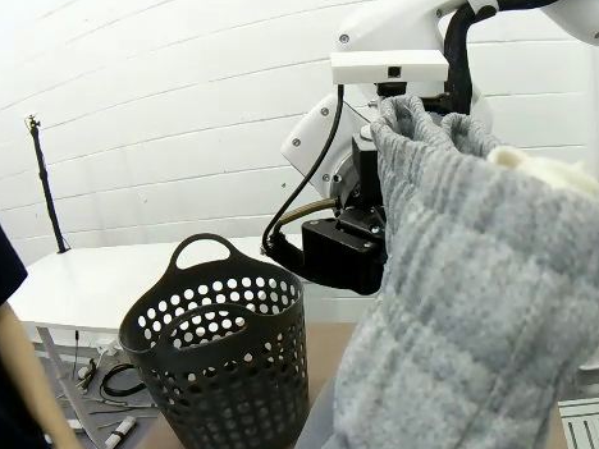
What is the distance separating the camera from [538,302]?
5.9cm

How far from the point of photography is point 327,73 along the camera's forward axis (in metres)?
1.748

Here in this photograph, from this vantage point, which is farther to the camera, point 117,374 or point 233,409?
point 117,374

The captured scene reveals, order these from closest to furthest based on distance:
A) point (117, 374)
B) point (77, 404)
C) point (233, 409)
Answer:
point (233, 409) → point (77, 404) → point (117, 374)

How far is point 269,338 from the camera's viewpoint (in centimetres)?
48.8

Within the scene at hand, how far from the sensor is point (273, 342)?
1.621 feet

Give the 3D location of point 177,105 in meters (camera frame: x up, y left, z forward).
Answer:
(0.525, 0.541, 1.950)

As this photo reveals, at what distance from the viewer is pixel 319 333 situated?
834mm

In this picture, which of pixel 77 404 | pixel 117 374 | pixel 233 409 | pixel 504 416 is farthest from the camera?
pixel 117 374

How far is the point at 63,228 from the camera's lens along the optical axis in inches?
92.46

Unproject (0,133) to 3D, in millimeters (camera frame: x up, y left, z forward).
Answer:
(569, 1791, 2335)

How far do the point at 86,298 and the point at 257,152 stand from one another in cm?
94.8

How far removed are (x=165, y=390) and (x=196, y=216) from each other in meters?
1.614

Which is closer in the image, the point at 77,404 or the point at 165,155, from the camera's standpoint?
the point at 77,404

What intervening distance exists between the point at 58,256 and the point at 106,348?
1.207 m

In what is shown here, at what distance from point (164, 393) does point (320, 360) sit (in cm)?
32.5

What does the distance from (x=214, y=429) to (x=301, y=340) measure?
0.498 ft

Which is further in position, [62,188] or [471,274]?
[62,188]

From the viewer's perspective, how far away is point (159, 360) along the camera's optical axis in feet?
1.495

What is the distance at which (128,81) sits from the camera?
1991 mm

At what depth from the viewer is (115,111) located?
2051 millimetres

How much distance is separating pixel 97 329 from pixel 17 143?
1862 mm

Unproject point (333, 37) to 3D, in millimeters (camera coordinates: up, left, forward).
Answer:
(729, -120, 1703)
